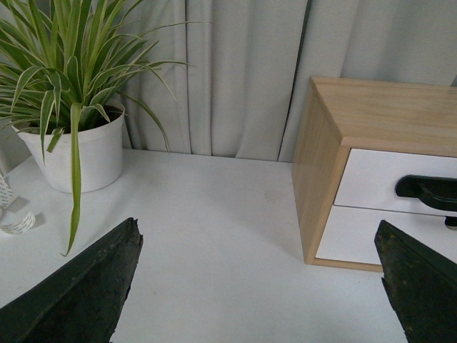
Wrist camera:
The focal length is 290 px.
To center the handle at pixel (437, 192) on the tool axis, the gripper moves 218 mm right and 100 mm down.
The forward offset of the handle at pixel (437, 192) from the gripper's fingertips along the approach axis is 178 mm.
